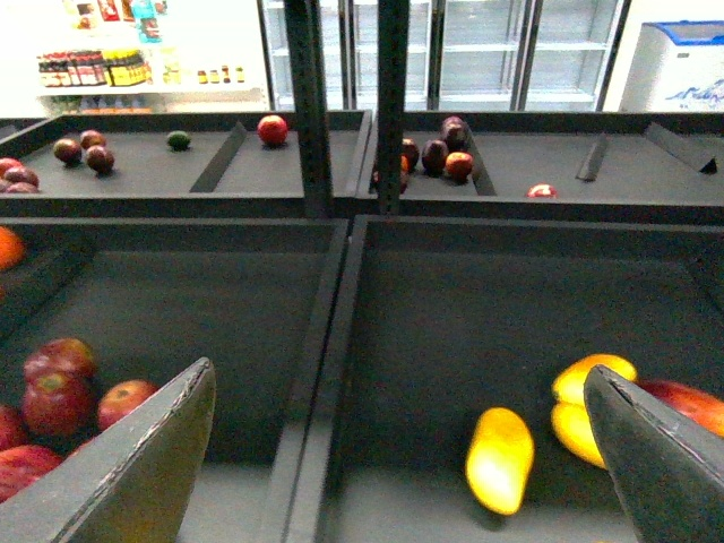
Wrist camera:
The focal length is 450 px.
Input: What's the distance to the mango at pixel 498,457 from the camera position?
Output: About 45.1 cm.
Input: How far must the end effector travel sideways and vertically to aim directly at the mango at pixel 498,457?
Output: Right 12.8 cm; down 31.4 cm.
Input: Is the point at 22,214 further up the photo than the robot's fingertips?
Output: Yes.
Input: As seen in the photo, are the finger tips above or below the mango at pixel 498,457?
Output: Above.
